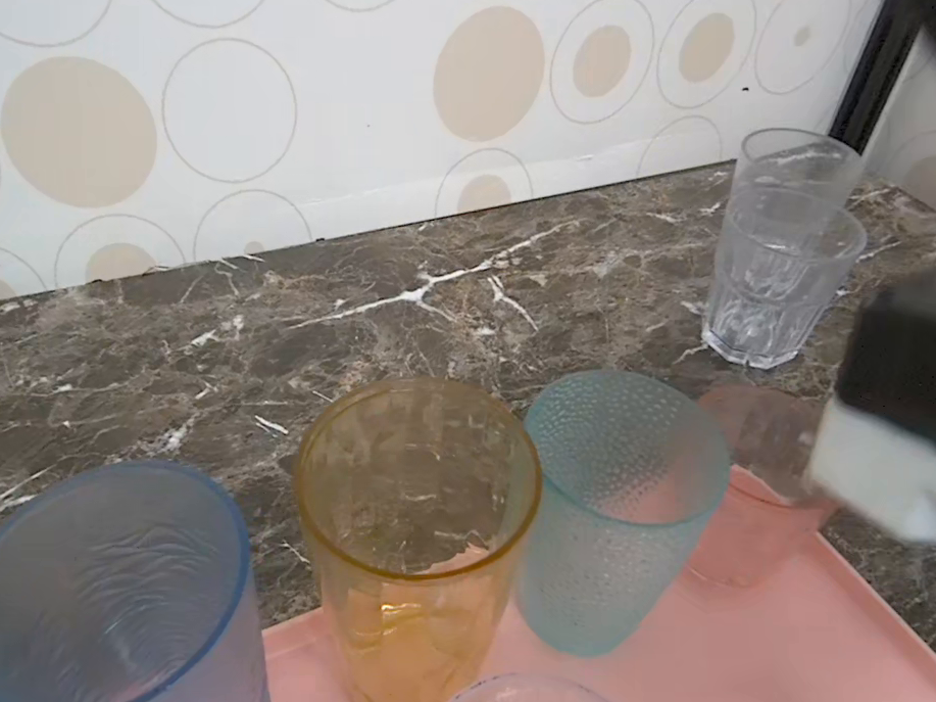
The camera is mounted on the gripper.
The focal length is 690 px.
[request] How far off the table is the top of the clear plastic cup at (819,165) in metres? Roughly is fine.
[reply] 0.09 metres
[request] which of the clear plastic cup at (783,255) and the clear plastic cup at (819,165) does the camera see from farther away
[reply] the clear plastic cup at (819,165)
